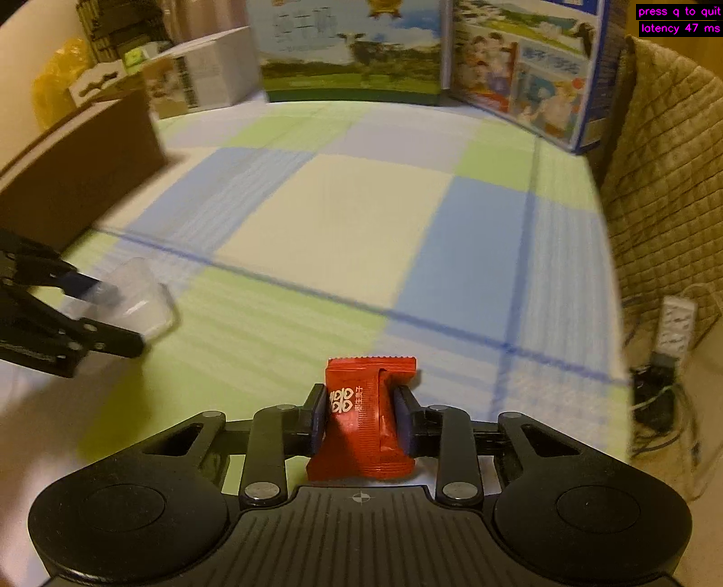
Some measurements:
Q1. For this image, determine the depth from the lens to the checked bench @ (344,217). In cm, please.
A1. 25.9cm

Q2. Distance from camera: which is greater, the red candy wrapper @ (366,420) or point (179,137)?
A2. Point (179,137)

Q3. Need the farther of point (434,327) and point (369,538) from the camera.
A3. Point (434,327)

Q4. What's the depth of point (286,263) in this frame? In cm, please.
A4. 23.3cm

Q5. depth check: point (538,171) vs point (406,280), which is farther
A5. Point (538,171)

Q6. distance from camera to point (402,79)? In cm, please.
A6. 37.9cm

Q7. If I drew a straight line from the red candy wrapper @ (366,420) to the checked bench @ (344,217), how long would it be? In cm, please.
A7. 17.9cm

